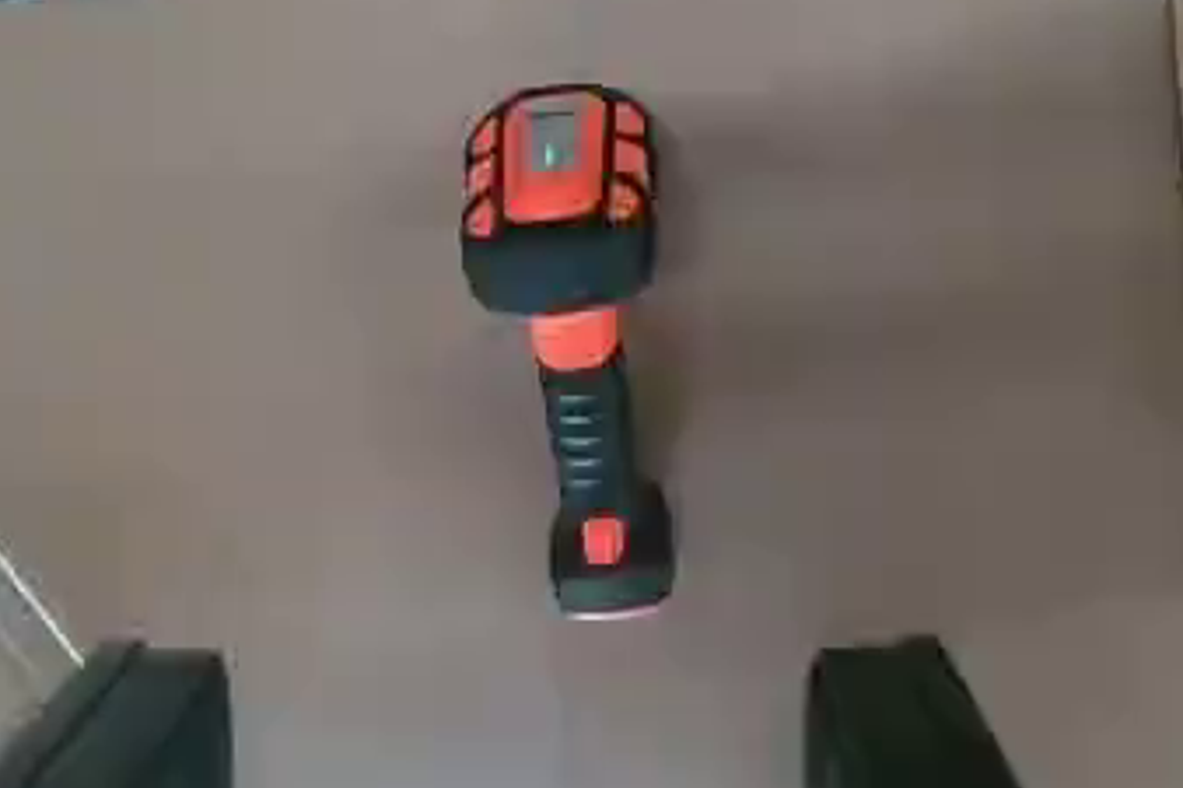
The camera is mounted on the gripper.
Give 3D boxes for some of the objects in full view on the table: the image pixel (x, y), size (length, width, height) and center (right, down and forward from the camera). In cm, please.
- orange black handheld tool: [558, 215]; [19.6, 6.8, 9.5]; [0.1, -1.6, 51.6] cm

